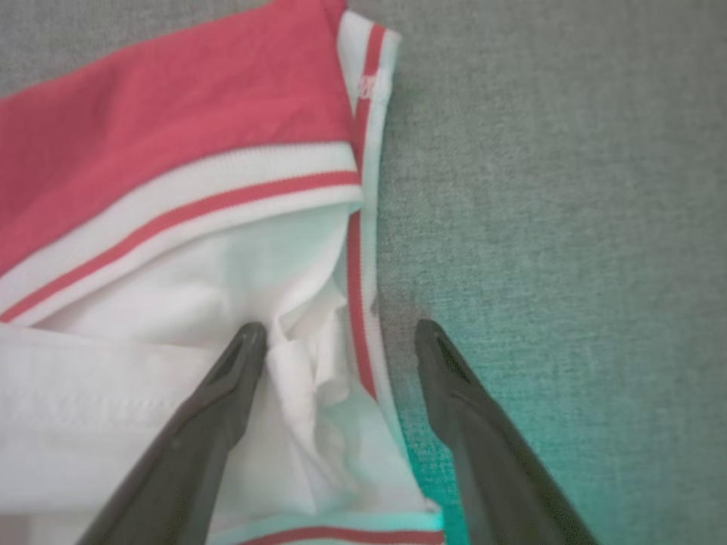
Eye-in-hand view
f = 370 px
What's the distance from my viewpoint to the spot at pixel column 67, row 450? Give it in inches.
3.2in
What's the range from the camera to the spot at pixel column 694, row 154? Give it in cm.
10.6cm
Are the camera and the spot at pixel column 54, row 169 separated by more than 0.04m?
yes
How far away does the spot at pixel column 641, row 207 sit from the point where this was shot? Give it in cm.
10.4cm
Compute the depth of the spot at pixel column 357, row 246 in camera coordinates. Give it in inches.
3.8in
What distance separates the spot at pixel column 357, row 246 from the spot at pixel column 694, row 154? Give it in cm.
9.3cm
